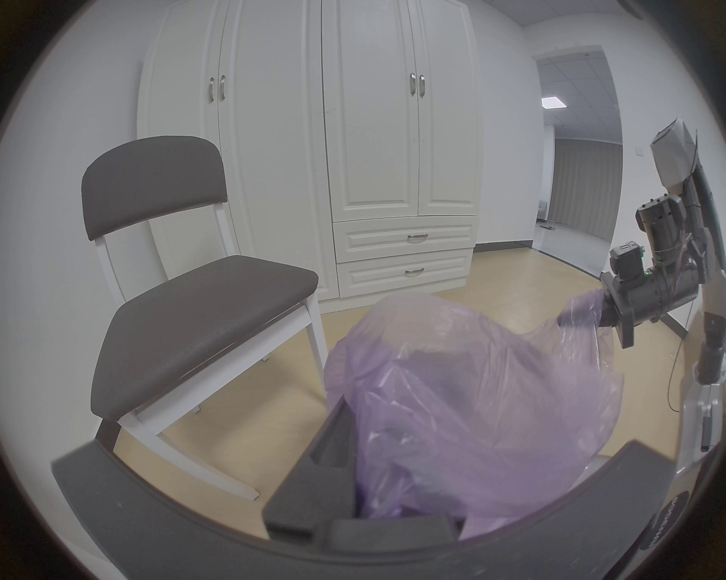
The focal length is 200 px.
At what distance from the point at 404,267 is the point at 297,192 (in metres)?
0.598

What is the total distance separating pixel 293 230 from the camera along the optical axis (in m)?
0.749

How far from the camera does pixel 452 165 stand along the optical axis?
2.562 ft

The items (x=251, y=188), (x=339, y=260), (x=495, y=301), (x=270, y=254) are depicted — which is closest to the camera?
(x=251, y=188)

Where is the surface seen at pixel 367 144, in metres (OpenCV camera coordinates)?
(0.018, -0.578, 0.664)

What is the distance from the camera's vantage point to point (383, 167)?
72.3cm

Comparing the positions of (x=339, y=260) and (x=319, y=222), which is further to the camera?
(x=339, y=260)

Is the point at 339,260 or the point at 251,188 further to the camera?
the point at 339,260

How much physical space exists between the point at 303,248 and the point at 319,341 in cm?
51.8

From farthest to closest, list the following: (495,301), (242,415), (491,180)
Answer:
(491,180) → (495,301) → (242,415)

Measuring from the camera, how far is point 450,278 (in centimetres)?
108.8

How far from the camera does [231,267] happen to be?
1.283 ft

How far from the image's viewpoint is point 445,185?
2.702ft

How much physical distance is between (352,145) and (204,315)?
0.759m

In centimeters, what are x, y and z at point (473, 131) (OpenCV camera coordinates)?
(54.4, -78.7, 71.3)

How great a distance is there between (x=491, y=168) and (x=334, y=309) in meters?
1.801

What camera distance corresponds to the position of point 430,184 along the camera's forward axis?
2.638ft

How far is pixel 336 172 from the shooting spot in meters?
0.688

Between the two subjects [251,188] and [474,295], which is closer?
[251,188]

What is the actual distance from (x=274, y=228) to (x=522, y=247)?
261.3 cm

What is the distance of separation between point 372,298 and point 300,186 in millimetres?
626

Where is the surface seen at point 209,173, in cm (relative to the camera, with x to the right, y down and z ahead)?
(-40.7, -31.3, 38.6)

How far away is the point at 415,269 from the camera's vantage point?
0.993m
